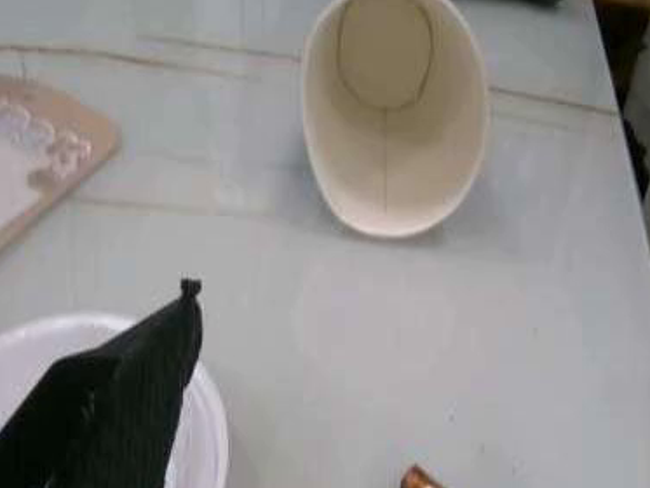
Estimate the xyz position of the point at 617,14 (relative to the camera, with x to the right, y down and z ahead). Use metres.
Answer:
(0.988, -0.581, 1.859)

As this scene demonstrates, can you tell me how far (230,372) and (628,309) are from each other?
198 millimetres

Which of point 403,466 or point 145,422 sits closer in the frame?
point 145,422

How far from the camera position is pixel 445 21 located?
0.837 ft

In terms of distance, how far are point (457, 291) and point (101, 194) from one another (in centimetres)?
18.2

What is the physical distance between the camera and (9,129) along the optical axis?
1.049 feet

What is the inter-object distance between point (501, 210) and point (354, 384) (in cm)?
13.8

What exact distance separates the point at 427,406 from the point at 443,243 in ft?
0.291

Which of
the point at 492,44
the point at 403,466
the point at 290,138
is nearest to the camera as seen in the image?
the point at 403,466

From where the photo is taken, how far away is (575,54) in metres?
0.481

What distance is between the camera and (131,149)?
0.328 metres

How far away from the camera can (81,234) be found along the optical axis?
0.276m

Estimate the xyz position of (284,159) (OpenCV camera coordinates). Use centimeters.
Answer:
(-2.3, -3.6, 33.5)

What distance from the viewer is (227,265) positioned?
0.272 meters

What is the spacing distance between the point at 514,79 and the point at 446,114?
0.620 feet

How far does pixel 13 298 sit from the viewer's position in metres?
0.245

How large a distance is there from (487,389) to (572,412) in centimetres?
3.7

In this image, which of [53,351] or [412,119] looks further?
[412,119]

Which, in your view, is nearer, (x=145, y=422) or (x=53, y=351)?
(x=145, y=422)

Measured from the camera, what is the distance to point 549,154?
1.199 ft

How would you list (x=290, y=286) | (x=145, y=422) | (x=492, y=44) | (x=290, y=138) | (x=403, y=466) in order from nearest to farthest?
(x=145, y=422) → (x=403, y=466) → (x=290, y=286) → (x=290, y=138) → (x=492, y=44)

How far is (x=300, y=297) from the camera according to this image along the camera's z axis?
26.1 cm

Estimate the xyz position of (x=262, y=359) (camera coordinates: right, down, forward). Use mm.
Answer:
(-26, 36, 235)
